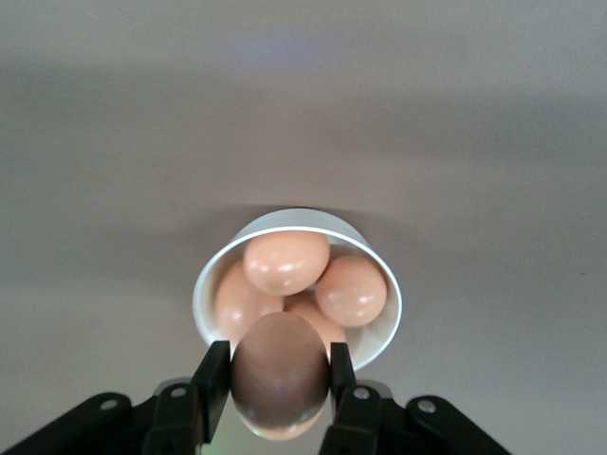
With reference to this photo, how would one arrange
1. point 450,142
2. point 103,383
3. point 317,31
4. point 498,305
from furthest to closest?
point 103,383
point 498,305
point 450,142
point 317,31

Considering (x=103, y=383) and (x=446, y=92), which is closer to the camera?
(x=446, y=92)

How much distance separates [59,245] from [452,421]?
0.257m

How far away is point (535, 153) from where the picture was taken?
0.209 meters

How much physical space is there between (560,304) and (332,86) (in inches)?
8.84

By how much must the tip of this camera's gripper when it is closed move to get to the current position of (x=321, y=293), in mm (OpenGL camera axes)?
(20, 23, -47)

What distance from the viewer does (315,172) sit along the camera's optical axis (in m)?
0.217

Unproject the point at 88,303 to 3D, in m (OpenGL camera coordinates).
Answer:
(-0.161, -0.056, -0.271)

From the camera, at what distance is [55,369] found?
306 mm

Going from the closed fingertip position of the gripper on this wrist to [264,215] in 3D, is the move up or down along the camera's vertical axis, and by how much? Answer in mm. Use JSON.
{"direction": "up", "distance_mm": 68}

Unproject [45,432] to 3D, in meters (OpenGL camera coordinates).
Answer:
(-0.070, -0.055, -0.098)

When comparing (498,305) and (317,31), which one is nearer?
(317,31)

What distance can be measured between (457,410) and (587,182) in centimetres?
18.5

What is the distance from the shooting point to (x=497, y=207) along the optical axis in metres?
0.226

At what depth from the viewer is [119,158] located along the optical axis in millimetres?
216

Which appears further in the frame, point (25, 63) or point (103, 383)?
point (103, 383)

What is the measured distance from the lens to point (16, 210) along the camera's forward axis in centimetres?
23.4

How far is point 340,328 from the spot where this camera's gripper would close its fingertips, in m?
0.063

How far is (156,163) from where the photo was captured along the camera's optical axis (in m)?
0.217

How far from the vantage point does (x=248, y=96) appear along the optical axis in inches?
7.77

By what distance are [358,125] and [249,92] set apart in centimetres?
6.1

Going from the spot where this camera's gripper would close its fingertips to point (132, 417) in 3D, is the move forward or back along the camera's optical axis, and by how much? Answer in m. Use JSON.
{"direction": "back", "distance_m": 0.054}

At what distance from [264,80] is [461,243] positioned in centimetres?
15.8

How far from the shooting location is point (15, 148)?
0.214 meters

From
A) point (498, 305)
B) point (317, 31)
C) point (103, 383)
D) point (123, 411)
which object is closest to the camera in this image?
point (123, 411)

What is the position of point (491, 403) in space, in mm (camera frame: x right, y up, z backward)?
(161, -151, -315)

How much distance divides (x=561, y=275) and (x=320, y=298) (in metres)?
0.172
